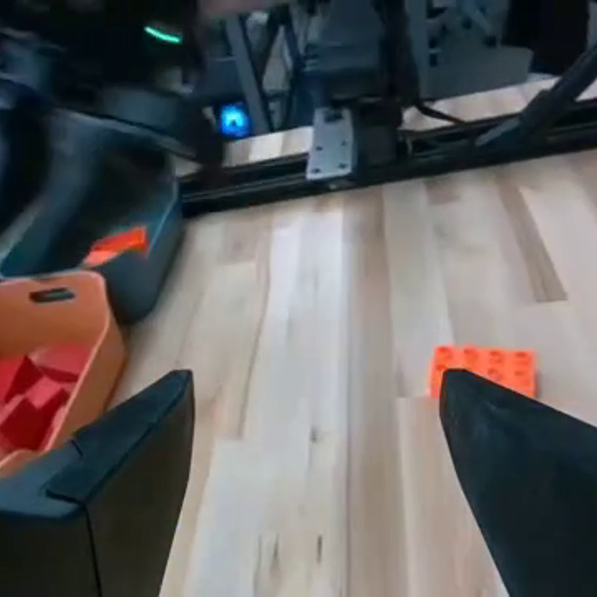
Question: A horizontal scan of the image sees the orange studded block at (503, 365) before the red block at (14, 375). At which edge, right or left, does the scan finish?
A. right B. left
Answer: B.

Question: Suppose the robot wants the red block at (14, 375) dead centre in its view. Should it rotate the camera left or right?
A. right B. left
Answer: B.

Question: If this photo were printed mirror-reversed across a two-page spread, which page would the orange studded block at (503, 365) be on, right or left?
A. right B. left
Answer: B.

